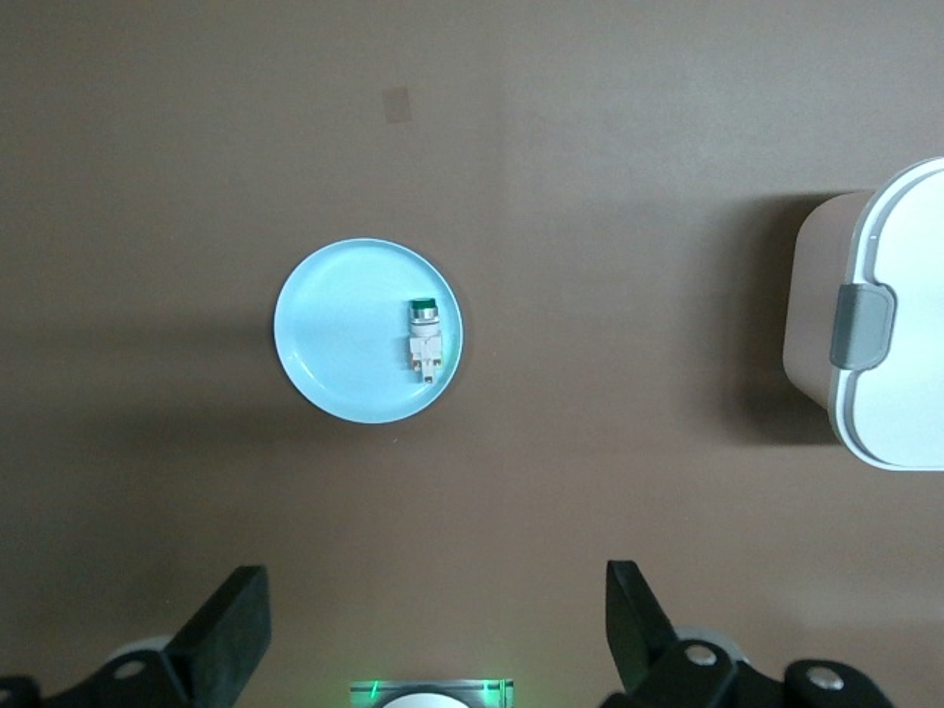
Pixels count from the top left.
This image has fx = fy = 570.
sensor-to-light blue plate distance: 0.567m
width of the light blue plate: 0.185m
